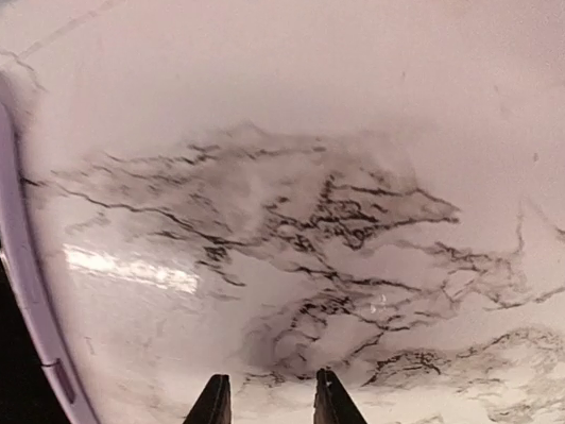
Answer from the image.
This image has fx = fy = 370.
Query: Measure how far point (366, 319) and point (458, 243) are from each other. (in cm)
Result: 3.4
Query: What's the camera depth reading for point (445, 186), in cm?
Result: 9.2
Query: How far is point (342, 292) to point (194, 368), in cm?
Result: 5.2
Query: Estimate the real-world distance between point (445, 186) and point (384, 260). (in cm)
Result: 2.6
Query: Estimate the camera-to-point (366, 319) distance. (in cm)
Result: 10.2
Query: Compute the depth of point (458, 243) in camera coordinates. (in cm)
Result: 9.6
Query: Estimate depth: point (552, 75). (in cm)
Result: 8.3
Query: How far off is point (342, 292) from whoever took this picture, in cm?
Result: 9.9
